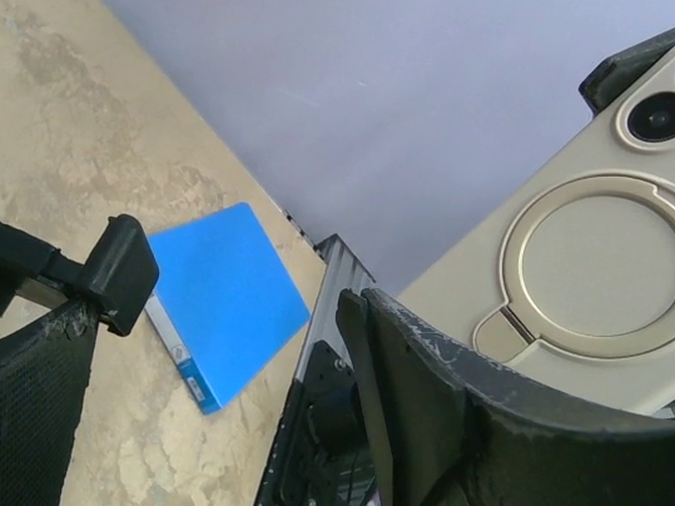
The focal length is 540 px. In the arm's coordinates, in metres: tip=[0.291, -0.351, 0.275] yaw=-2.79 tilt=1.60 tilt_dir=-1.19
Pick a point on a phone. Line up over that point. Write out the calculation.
Phone: pixel (610, 287)
Where the gripper would land: left of the picture
Error right in the picture ≈ 0.081 m
Error up in the picture ≈ 0.008 m
Picture right, in the arm's axes = (cos(yaw), sin(yaw)) = (cos(-2.79), sin(-2.79)) = (-0.939, -0.344)
Picture up, in the arm's axes = (-sin(yaw), cos(yaw)) = (0.344, -0.939)
Move = error right × picture right + error up × picture up = 0.081 × (-0.939, -0.344) + 0.008 × (0.344, -0.939) = (-0.073, -0.035) m
Target = tip + move = (0.291, -0.351) + (-0.073, -0.035) = (0.218, -0.386) m
Distance to move = √((-0.073)² + (-0.035)²) = 0.081 m
Already lined up (within 0.02 m)? 0.081 ≥ 0.02, so no
